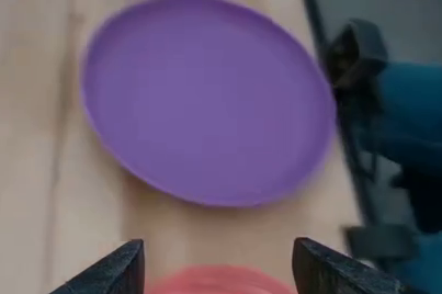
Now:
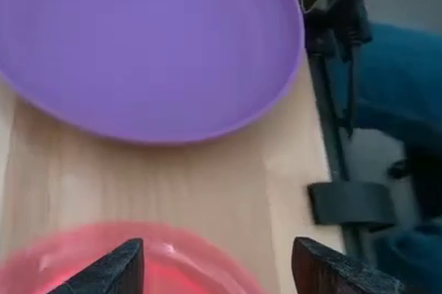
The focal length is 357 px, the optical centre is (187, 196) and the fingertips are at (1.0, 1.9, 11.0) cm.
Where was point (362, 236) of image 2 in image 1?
[389, 267]
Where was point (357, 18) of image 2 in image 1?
[374, 95]
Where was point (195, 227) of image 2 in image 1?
[259, 268]
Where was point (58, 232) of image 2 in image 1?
[158, 276]
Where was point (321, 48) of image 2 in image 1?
[346, 113]
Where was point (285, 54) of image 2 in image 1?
[319, 124]
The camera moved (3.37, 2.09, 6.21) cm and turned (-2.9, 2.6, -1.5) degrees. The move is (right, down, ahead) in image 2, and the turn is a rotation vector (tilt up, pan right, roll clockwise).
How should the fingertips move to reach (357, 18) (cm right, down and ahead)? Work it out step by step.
In image 1: (374, 95)
Lens distortion: small
Without the rotation = (374, 95) rotated by (2.9, -2.6, 1.5) degrees = (359, 82)
Parallax in y = 82 - 18 = 64 px
Pixels from centre = 82 - 196 = -114 px
Depth = (focal length × move down - pixels from centre × move ahead) / parallax = (357 × 2.09 - (-114) × 6.21) / 64 = (746.13 - (-707.94)) / 64 = 1454.07 / 64 = 22.7 cm
Right of the camera ≈ 11.0 cm
Down from the camera ≈ -11.5 cm
From the fingertips = (right, down, depth) - fingertips = (11.0, -11.5, 22.7) - (1.0, 1.9, 11.0) = (10.0, -13.4, 11.7) cm
Between the fingers? no
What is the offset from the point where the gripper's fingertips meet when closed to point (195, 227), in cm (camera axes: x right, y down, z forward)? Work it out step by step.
In image 1: (259, 268)
Lens distortion: small
Without the rotation = (259, 268) rotated by (2.9, -2.6, 1.5) degrees = (240, 250)
Parallax in x = 240 - 195 = 45 px
Pixels from centre = 240 - 187 = 53 px
Depth = (focal length × move right - pixels from centre × move ahead) / parallax = (357 × 3.37 - 53 × 6.21) / 45 = (1203.09 - 329.13) / 45 = 873.96 / 45 = 19.4 cm
Right of the camera = (x - centre x) × depth / focal length = (195 - 187) × 19.4 / 357 = 0.4 cm
Down from the camera = (y - centre y) × depth / focal length = (227 - 196) × 19.4 / 357 = 1.7 cm
From the fingertips = (right, down, depth) - fingertips = (0.4, 1.7, 19.4) - (1.0, 1.9, 11.0) = (-0.6, -0.2, 8.4) cm
Between the fingers? no
